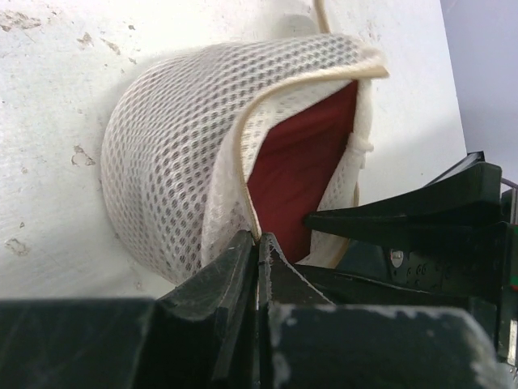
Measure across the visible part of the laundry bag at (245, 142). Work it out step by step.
Physical size ≈ 17.3 cm
Edges: (101, 159), (369, 128)
Apparent size = √((369 - 101)² + (159 - 128)²) = 270 px
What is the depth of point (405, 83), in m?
0.489
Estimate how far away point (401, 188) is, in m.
0.467
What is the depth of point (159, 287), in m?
0.237
